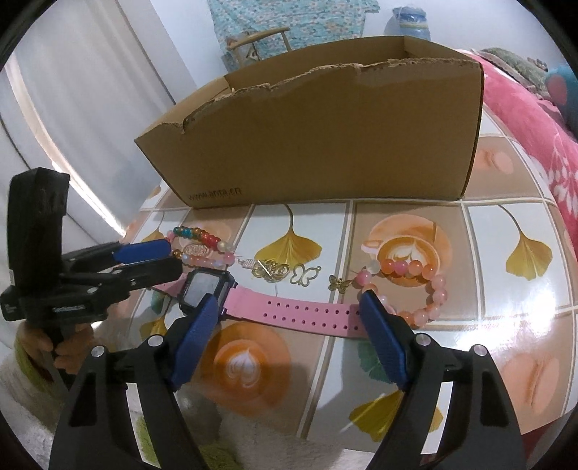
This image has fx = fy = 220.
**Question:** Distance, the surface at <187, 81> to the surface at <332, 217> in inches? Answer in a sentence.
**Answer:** Going straight from the surface at <187, 81> to the surface at <332, 217> covers 67.1 inches.

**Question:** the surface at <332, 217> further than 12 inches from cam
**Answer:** nope

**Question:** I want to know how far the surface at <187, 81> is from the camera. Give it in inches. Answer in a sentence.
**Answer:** The range from the camera to the surface at <187, 81> is 47.1 inches.

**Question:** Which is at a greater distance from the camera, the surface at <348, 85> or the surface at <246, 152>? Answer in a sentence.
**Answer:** Between the surface at <348, 85> and the surface at <246, 152>, the object deeper in the scene is the surface at <246, 152>.

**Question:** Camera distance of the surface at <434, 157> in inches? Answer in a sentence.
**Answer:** Measured from the camera, the surface at <434, 157> is 4.8 inches away.

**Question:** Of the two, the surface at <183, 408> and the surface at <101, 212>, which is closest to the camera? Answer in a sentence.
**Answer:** Between the surface at <101, 212> and the surface at <183, 408>, the nearer to the camera turns out to be the surface at <183, 408>.

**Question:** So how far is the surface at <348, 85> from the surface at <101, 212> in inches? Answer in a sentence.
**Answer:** The actual distance between the surface at <348, 85> and the surface at <101, 212> is close to 54.7 inches.

